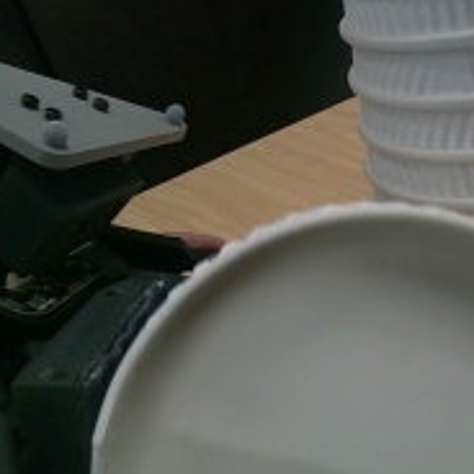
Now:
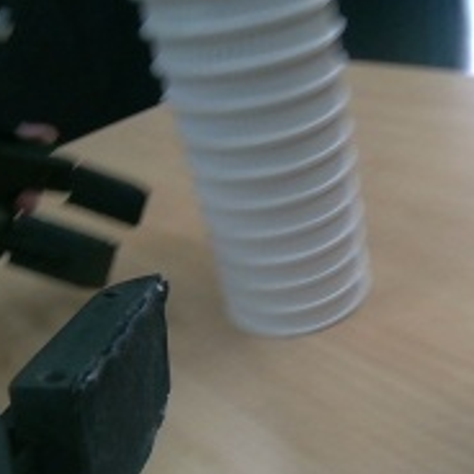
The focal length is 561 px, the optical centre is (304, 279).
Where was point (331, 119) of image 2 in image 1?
out of view
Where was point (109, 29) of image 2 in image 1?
[250, 26]
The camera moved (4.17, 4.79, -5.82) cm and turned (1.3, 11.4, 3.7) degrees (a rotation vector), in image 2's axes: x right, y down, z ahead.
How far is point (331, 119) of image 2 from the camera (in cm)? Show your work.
Same point in image 1: out of view, so can't triangulate
Depth: about 23.5 cm
